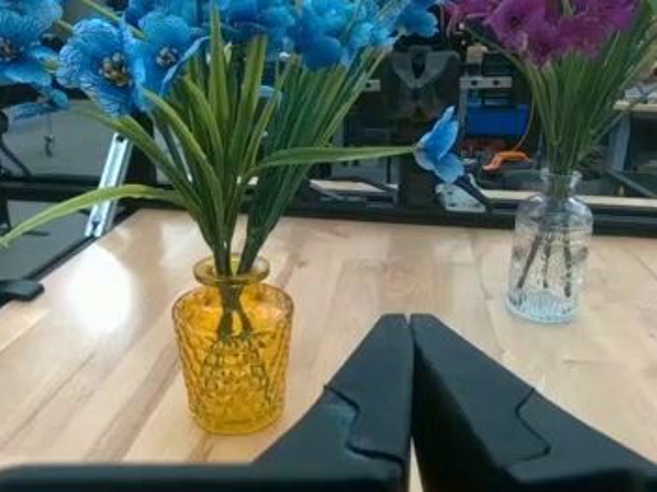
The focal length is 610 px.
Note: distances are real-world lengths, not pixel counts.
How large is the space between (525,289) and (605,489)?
500mm

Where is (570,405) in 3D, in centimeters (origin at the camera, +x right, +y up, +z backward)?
(16.3, -10.7, -40.1)

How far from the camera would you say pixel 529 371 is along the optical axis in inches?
17.32

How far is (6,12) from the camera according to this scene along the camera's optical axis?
8.84 inches

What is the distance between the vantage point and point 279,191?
0.335 metres

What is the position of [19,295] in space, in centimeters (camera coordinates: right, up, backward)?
(-26.9, -4.3, -53.7)

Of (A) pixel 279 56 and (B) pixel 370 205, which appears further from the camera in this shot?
(B) pixel 370 205

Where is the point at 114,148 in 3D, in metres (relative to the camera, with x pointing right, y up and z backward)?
(-0.258, 0.119, -0.739)

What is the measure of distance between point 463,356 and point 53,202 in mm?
812

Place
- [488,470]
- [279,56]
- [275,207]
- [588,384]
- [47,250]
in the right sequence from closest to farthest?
[488,470] < [279,56] < [275,207] < [588,384] < [47,250]

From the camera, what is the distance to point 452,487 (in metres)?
0.076

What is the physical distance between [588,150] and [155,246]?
44.4 cm

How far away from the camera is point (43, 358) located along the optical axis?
45.0cm

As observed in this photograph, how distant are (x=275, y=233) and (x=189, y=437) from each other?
361 millimetres

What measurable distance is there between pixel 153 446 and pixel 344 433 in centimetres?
33.0

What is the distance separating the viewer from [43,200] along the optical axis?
2.634ft

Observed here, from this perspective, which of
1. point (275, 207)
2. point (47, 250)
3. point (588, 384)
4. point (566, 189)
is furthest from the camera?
point (47, 250)

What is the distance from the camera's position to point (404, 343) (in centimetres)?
9.1

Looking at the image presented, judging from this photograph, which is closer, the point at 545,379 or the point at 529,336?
the point at 545,379

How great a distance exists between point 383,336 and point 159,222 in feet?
2.227

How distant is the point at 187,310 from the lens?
358 mm

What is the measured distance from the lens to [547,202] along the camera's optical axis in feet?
1.620

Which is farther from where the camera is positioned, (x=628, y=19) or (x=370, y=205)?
(x=370, y=205)
